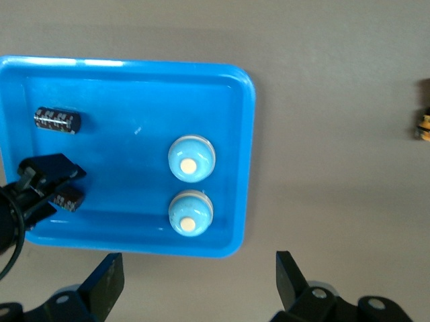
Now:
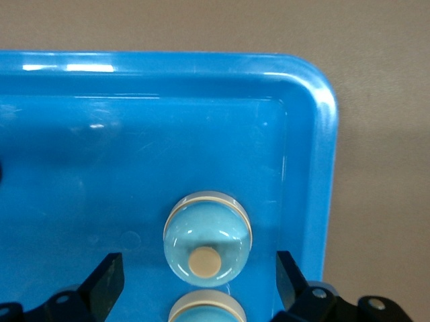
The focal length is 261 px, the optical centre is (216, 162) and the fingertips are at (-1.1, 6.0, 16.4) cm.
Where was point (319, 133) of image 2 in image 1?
[246, 104]
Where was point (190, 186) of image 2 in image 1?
[182, 131]
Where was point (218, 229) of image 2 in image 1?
[196, 152]
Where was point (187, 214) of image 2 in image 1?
[180, 144]
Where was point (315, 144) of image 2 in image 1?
[244, 110]
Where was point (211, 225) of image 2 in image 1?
[192, 149]
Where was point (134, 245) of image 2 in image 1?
[151, 163]
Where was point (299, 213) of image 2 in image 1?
[238, 146]
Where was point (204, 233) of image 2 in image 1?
[188, 153]
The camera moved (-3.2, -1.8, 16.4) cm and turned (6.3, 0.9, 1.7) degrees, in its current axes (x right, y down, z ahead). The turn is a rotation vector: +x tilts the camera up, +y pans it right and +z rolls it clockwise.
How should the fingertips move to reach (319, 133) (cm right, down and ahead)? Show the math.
Same point in image 1: (246, 104)
Lens distortion: small
With the camera's turn undone = (246, 104) rotated by (-6.3, -0.9, -1.7) degrees = (240, 133)
Disparity in x = 240 - 319 = -79 px
Pixels from centre = 240 - 216 = 24 px
Depth = (focal length * move right - pixels from centre * move ahead) / disparity = (261 * (-3.2) - 24 * 16.4) / (-79) = (-835.2 - 393.6) / (-79) = -1228.8 / (-79) = 15.6 cm
Right of the camera = (x - centre x) * depth / focal length = (319 - 216) * 15.6 / 261 = 6.2 cm
Down from the camera = (y - centre y) * depth / focal length = (133 - 162) * 15.6 / 261 = -1.7 cm
Offset = (right, down, depth) - fingertips = (6.2, -1.7, 15.6) - (-1.1, 6.0, 16.4) = (7.3, -7.7, -0.8) cm
Between the fingers? no
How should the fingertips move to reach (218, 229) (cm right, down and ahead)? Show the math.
Same point in image 1: (196, 152)
Lens distortion: small
With the camera's turn undone = (196, 152) rotated by (-6.3, -0.9, -1.7) degrees = (192, 181)
Disparity in y = 181 - 229 = -48 px
Pixels from centre = 181 - 162 = 19 px
Depth = (focal length * move down - pixels from centre * move ahead) / disparity = (261 * (-1.8) - 19 * 16.4) / (-48) = (-469.8 - 311.6) / (-48) = -781.4 / (-48) = 16.3 cm
Right of the camera = (x - centre x) * depth / focal length = (218 - 216) * 16.3 / 261 = 0.1 cm
Down from the camera = (y - centre y) * depth / focal length = (229 - 162) * 16.3 / 261 = 4.2 cm
Offset = (right, down, depth) - fingertips = (0.1, 4.2, 16.3) - (-1.1, 6.0, 16.4) = (1.2, -1.8, -0.1) cm
Between the fingers? maybe
